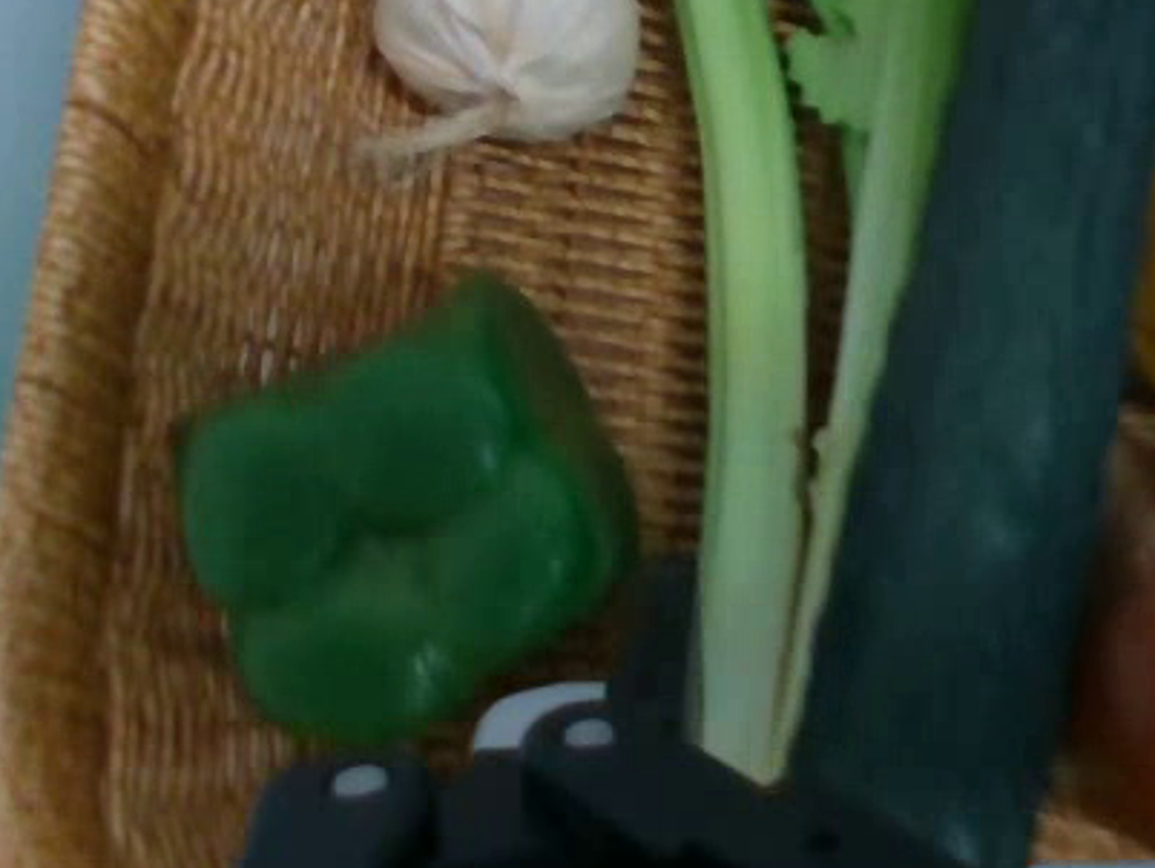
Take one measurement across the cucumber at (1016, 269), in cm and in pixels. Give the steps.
True span ≈ 3.2 cm
Opposite edges: (921, 250), (1130, 293)
Span in the image = √((1130 − 921)² + (293 − 250)²) = 213 px
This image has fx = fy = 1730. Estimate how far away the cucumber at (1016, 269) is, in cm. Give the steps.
Distance from the camera = focal length × true span ÷ span in the image = 1730 × 3.2 ÷ 213 = 26.0 cm
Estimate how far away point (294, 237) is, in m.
0.325
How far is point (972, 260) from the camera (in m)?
0.258
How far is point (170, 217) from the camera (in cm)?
29.9
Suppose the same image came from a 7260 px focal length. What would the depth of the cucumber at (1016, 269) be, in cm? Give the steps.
Distance from the camera = focal length × true span ÷ span in the image = 7260 × 3.2 ÷ 213 = 109.1 cm
